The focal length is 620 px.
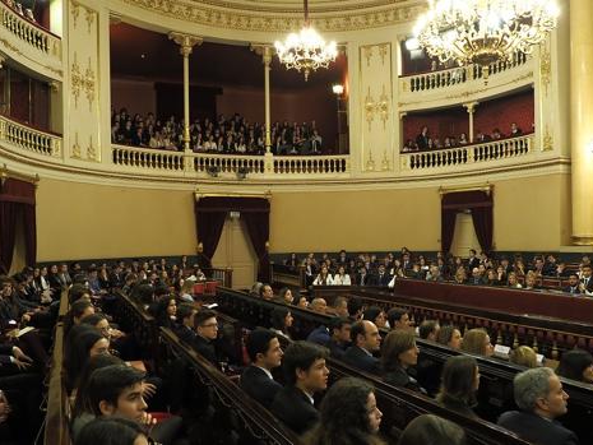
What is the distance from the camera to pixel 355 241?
18.2 meters

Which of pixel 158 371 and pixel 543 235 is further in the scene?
pixel 543 235

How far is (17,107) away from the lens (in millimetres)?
13978

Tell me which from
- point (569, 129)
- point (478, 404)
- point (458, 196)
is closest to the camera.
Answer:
point (478, 404)

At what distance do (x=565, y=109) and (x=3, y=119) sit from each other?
39.0 feet

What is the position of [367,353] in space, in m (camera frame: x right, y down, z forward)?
(0.53, 0.97, 4.57)

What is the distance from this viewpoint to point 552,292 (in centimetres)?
764

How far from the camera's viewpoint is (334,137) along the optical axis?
70.9 feet

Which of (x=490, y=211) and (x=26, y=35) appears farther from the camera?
(x=490, y=211)

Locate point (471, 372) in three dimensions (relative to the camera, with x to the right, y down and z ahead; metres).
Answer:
(0.91, 0.78, 3.22)

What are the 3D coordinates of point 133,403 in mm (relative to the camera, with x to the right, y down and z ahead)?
(-660, 733, 2531)

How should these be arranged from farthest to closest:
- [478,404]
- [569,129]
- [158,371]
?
[569,129]
[158,371]
[478,404]

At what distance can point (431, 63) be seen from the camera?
1842cm

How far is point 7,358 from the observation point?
198 inches

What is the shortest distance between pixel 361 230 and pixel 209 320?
13380 millimetres

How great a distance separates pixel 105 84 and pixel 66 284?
5.45 m

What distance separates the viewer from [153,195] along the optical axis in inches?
642

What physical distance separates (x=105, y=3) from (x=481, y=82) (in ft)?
31.9

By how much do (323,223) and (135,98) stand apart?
7.53m

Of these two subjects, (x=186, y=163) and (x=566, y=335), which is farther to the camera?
(x=186, y=163)

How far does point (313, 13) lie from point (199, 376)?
52.6 feet

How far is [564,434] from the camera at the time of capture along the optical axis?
281 cm

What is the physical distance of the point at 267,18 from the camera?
17.9 m
